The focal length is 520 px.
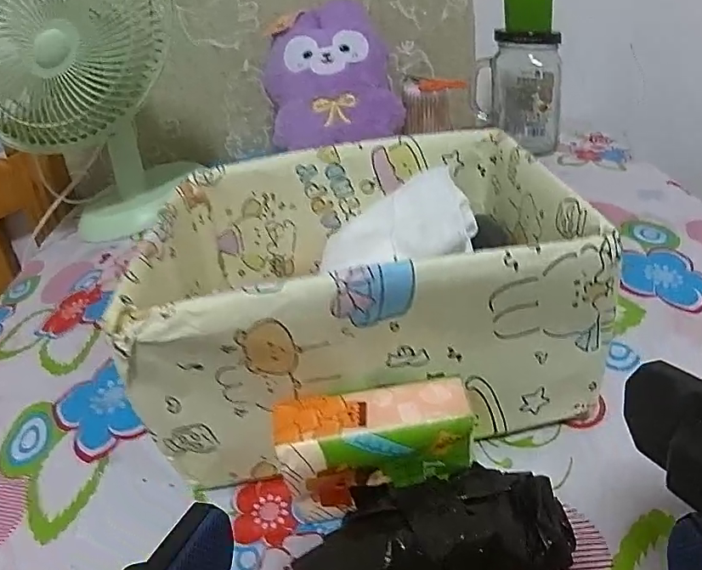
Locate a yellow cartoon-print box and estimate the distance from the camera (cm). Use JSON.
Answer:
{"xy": [359, 343], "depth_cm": 18.2}

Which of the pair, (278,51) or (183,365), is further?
(278,51)

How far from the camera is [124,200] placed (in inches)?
21.32

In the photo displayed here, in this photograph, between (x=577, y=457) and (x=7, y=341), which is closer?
(x=577, y=457)

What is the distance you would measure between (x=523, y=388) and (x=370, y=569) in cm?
9.9

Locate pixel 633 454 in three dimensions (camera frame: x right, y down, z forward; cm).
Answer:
(12.6, 7.5, 20.2)

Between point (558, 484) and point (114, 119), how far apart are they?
1.543ft

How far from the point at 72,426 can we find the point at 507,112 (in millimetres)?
495

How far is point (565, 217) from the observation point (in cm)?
21.1

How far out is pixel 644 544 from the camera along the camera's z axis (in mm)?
163

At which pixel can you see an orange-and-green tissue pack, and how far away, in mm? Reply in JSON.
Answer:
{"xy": [376, 437], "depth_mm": 174}

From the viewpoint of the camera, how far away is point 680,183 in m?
0.71

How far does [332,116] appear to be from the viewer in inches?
20.34

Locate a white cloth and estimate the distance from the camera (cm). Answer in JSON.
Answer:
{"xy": [410, 224], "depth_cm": 25.7}

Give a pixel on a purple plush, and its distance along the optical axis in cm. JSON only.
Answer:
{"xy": [329, 80], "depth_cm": 51.7}

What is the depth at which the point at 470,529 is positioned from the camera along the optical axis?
151 millimetres

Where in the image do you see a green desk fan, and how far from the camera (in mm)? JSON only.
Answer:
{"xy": [61, 54], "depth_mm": 370}

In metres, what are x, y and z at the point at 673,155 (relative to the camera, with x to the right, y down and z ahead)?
(0.487, -0.220, 0.686)

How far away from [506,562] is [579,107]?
665 millimetres

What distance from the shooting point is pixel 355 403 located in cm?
18.4

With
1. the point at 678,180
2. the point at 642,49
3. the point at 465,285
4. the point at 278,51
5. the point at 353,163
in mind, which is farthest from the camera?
the point at 678,180

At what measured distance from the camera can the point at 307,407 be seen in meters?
0.18
